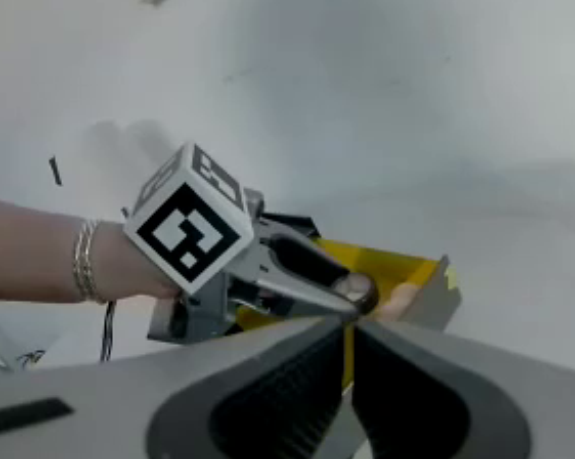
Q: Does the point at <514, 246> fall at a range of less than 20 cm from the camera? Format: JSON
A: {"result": false}
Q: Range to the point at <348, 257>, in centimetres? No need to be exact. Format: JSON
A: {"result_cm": 38}
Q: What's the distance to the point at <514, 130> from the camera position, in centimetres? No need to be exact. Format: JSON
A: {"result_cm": 44}
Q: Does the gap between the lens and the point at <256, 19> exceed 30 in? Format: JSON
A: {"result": false}
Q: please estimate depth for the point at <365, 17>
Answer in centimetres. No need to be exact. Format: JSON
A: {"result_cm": 43}
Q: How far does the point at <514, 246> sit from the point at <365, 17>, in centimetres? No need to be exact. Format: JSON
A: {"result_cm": 43}
